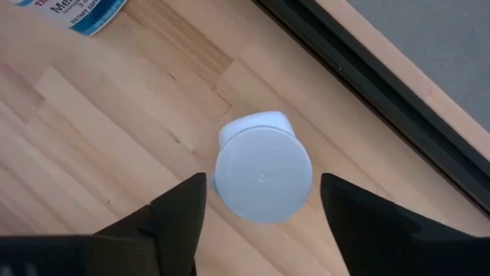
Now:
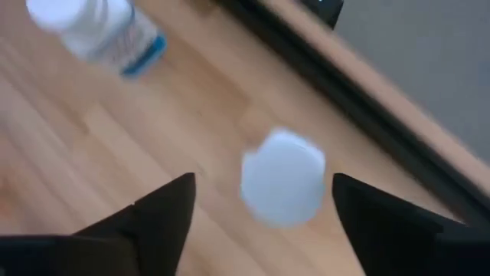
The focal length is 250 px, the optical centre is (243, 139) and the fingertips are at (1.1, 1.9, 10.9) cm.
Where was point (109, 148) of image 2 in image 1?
[70, 118]
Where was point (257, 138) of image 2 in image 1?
[239, 102]
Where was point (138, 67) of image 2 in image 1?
[95, 22]
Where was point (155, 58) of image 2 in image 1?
[114, 10]
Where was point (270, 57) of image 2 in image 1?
[253, 8]
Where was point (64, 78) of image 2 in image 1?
[5, 35]
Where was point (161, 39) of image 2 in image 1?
out of view
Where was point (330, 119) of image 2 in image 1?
[320, 80]
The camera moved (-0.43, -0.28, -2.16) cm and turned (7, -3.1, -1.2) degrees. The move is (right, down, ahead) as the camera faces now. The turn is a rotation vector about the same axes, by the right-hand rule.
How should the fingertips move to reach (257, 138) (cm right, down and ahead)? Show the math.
Match in image 1: (239, 102)
Lens distortion: small
With the camera's turn undone = (239, 102) rotated by (-7, 3.1, 1.2) degrees = (253, 133)
Shift in y = 133 - 138 = -5 px, too small to triangulate
Estimated depth ≈ 20.1 cm
Right of the camera = (x - centre x) × depth / focal length = (257 - 243) × 20.1 / 250 = 1.1 cm
Down from the camera = (y - centre y) × depth / focal length = (138 - 139) × 20.1 / 250 = -0.1 cm
Offset = (right, down, depth) - fingertips = (1.1, -0.1, 20.1) - (1.1, 1.9, 10.9) = (0.0, -2.0, 9.2) cm
If I closed now, would that point be between the fingertips? no
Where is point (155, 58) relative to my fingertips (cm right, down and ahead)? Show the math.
Match in image 1: (114, 10)
Lens distortion: small
With the camera's turn undone = (114, 10) rotated by (-7, 3.1, 1.2) degrees = (139, 47)
Shift in x = 139 - 155 = -16 px
Pixels from centre = 139 - 243 = -104 px
Depth = (focal length × move right - pixels from centre × move ahead) / shift = (250 × (-0.43) - (-104) × (-2.16)) / (-16) = (-107.5 - 224.64) / (-16) = -332.14 / (-16) = 20.8 cm
Right of the camera = (x - centre x) × depth / focal length = (155 - 243) × 20.8 / 250 = -7.3 cm
Down from the camera = (y - centre y) × depth / focal length = (58 - 139) × 20.8 / 250 = -6.7 cm
Offset = (right, down, depth) - fingertips = (-7.3, -6.7, 20.8) - (1.1, 1.9, 10.9) = (-8.4, -8.6, 9.9) cm
If I closed now, would that point be between the fingertips? no
